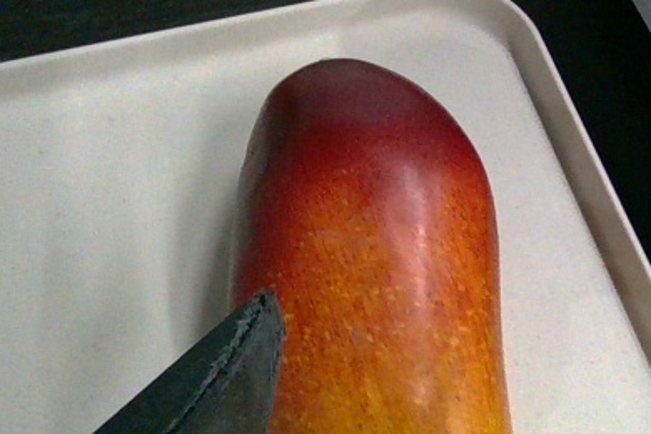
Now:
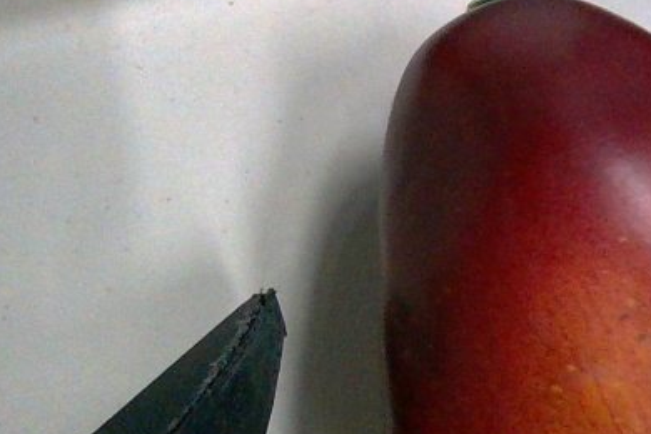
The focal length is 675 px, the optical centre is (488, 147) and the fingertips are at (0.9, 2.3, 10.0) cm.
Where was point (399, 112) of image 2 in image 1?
[255, 129]
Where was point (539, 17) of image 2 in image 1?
[333, 65]
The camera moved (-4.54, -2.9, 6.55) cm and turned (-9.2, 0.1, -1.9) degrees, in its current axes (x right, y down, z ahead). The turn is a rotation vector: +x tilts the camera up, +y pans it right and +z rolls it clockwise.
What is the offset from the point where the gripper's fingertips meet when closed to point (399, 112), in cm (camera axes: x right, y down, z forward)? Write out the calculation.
Match in image 1: (255, 129)
Lens distortion: small
With the camera's turn undone = (255, 129) rotated by (9.2, -0.1, 1.9) degrees = (252, 11)
Disparity in x = 252 − 399 = -147 px
Pixels from centre = 252 − 488 = -236 px
Depth = (focal length × move right − pixels from centre × move ahead) ÷ disparity = (675 × (-4.54) − (-236) × 6.55) ÷ (-147) = (-3064.5 − (-1545.8)) ÷ (-147) = -1518.7 ÷ (-147) = 10.3 cm
Right of the camera = (x − centre x) × depth ÷ focal length = (399 − 488) × 10.3 ÷ 675 = -1.4 cm
Down from the camera = (y − centre y) × depth ÷ focal length = (112 − 147) × 10.3 ÷ 675 = -0.5 cm
Offset = (right, down, depth) − fingertips = (-1.4, -0.5, 10.3) − (0.9, 2.3, 10.0) = (-2.3, -2.8, 0.3) cm
If I closed now, would that point be between the fingertips? no
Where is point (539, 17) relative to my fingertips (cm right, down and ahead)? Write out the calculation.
Match in image 1: (333, 65)
Lens distortion: small
With the camera's turn undone = (333, 65) rotated by (9.2, -0.1, 1.9) degrees = (331, -54)
Disparity in x = 331 − 539 = -208 px
Pixels from centre = 331 − 488 = -157 px
Depth = (focal length × move right − pixels from centre × move ahead) ÷ disparity = (675 × (-4.54) − (-157) × 6.55) ÷ (-208) = (-3064.5 − (-1028.35)) ÷ (-208) = -2036.15 ÷ (-208) = 9.8 cm
Right of the camera = (x − centre x) × depth ÷ focal length = (539 − 488) × 9.8 ÷ 675 = 0.7 cm
Down from the camera = (y − centre y) × depth ÷ focal length = (17 − 147) × 9.8 ÷ 675 = -1.9 cm
Offset = (right, down, depth) − fingertips = (0.7, -1.9, 9.8) − (0.9, 2.3, 10.0) = (-0.2, -4.2, -0.2) cm
If I closed now, would that point be between the fingertips? no
